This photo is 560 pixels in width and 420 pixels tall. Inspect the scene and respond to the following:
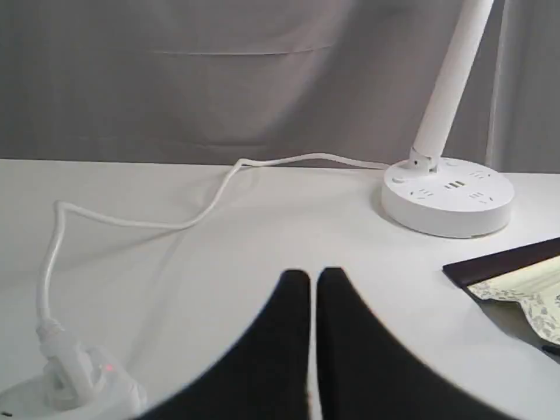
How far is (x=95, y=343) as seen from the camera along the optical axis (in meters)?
0.415

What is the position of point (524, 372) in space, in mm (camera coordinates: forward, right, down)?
(381, 177, 117)

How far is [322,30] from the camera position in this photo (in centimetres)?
132.9

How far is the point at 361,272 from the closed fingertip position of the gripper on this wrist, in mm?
377

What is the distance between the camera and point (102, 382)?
1.094ft

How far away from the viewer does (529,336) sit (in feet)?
1.355

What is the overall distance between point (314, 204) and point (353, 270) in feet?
0.449

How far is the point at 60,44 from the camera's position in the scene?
1401mm

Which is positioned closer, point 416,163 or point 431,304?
point 431,304

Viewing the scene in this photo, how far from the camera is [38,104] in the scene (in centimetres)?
147.2

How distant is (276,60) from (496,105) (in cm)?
59.0

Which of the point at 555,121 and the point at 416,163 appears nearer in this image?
the point at 416,163

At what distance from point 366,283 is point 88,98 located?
120.7 cm

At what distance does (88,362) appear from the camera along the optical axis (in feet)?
1.091

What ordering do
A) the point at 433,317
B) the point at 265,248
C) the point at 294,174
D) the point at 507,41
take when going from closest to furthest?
the point at 433,317 → the point at 265,248 → the point at 294,174 → the point at 507,41

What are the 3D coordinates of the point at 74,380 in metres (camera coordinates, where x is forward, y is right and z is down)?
(0.321, -0.119, 0.099)

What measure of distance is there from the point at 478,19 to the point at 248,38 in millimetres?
935

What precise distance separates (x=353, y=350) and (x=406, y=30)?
1.346 meters

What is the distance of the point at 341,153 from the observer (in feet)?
4.732

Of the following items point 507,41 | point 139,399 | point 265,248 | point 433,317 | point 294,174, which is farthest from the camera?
point 507,41

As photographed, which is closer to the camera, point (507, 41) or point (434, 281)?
point (434, 281)

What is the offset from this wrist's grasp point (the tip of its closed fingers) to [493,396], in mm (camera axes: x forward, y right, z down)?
(240, 138, 105)

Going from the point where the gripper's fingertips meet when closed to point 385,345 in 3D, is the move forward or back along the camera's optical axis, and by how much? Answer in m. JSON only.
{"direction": "back", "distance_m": 0.039}

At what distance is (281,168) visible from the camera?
2.323ft

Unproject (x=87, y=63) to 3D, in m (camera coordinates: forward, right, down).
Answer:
(1.417, -0.511, -0.390)

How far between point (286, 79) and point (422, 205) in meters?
0.920

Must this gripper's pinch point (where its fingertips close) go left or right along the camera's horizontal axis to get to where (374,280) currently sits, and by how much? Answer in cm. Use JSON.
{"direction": "right", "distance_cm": 7.8}
